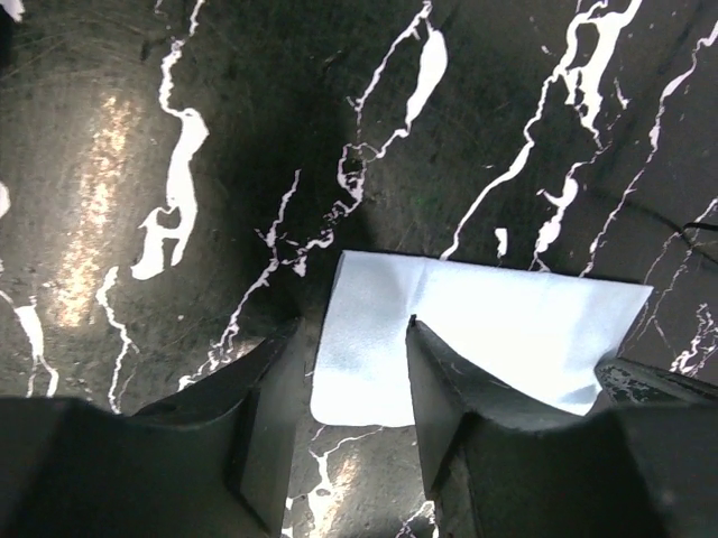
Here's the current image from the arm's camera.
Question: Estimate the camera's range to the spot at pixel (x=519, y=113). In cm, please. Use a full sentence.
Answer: The camera sees the spot at pixel (x=519, y=113) at a depth of 14 cm.

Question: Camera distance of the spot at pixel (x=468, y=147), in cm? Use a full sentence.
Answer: From the viewpoint of this photo, the spot at pixel (x=468, y=147) is 14 cm away.

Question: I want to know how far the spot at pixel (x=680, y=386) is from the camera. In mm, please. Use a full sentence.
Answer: In this image, the depth of the spot at pixel (x=680, y=386) is roughly 164 mm.

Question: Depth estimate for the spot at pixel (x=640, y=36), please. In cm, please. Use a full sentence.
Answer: The camera sees the spot at pixel (x=640, y=36) at a depth of 14 cm.

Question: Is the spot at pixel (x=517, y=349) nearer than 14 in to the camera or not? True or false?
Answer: true

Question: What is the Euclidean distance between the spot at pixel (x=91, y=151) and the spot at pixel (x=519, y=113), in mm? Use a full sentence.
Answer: Measured in 3D, the distance from the spot at pixel (x=91, y=151) to the spot at pixel (x=519, y=113) is 128 mm.

